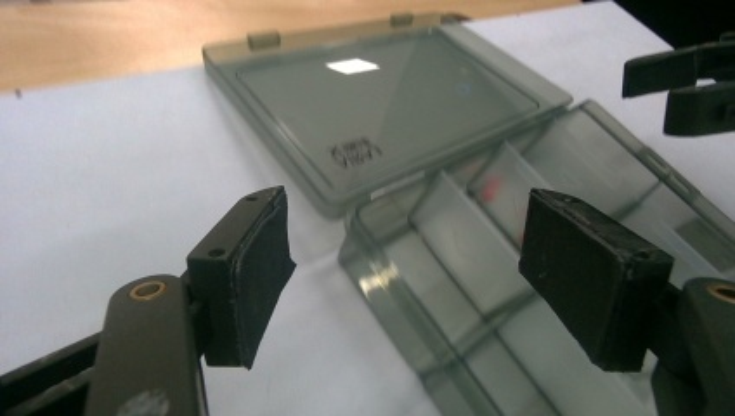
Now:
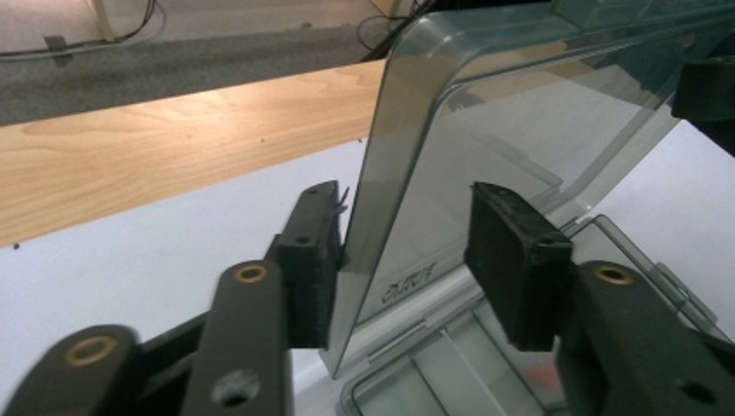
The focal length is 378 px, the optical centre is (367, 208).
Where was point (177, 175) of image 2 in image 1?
[177, 62]
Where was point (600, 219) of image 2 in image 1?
[589, 105]
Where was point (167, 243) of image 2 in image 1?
[169, 107]
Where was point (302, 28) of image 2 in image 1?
out of view
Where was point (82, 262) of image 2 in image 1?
[85, 115]
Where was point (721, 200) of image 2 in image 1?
hidden
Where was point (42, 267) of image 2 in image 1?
[45, 115]
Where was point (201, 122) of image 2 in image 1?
[200, 19]
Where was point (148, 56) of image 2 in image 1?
hidden
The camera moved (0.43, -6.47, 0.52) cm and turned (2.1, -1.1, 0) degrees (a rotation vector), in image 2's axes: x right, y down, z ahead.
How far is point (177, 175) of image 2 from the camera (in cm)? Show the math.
In image 1: (177, 62)
Lens distortion: small
Corrected for the turn = (177, 62) rotated by (-2.1, 1.1, 0) degrees = (188, 79)
Parallax in y = 79 - 175 = -96 px
Pixels from centre = 79 - 208 = -129 px
Depth = (focal length · move down - pixels from centre · move ahead) / parallax = (378 · (-6.47) - (-129) · 0.52) / (-96) = (-2445.66 - (-67.08)) / (-96) = -2378.58 / (-96) = 24.8 cm
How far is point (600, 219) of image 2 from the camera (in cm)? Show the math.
In image 1: (589, 105)
Lens distortion: small
Corrected for the turn = (589, 105) rotated by (-2.1, 1.1, 0) degrees = (597, 119)
Parallax in y = 119 - 219 = -100 px
Pixels from centre = 119 - 208 = -89 px
Depth = (focal length · move down - pixels from centre · move ahead) / parallax = (378 · (-6.47) - (-89) · 0.52) / (-100) = (-2445.66 - (-46.28)) / (-100) = -2399.38 / (-100) = 24.0 cm
